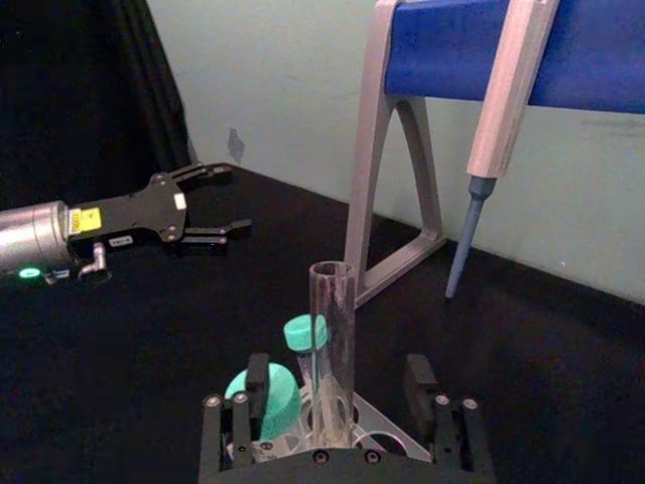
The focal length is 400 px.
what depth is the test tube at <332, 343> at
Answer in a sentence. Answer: In camera coordinates, the test tube at <332, 343> has a depth of 14.0 centimetres.
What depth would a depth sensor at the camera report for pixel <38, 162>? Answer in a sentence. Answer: Pixel <38, 162> lies at roughly 81.2 centimetres from the camera.
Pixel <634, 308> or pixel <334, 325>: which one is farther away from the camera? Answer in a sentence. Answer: Of pixel <634, 308> and pixel <334, 325>, the one with the larger depth is pixel <634, 308>.
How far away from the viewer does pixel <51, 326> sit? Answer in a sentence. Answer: Pixel <51, 326> has a depth from the camera of 44.1 centimetres.
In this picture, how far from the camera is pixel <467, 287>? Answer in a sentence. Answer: In camera coordinates, pixel <467, 287> has a depth of 41.8 centimetres.
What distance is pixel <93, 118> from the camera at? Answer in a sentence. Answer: Seen from the camera, pixel <93, 118> lies at a depth of 85.8 centimetres.
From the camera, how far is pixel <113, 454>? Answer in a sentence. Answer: From where the picture was taken, pixel <113, 454> is about 29.3 centimetres away.
